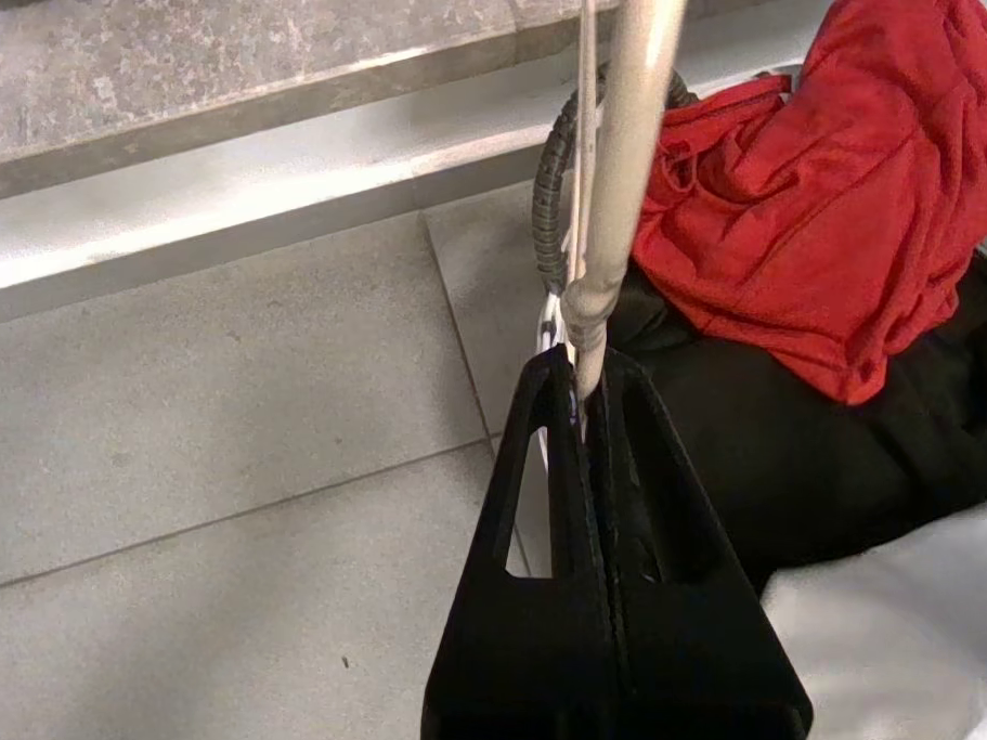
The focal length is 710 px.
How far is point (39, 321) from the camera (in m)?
0.681
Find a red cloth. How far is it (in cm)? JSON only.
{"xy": [827, 193], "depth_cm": 33.5}
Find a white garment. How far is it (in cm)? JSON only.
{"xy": [919, 624], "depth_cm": 32.0}
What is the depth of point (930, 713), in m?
0.305
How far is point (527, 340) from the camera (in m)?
0.702
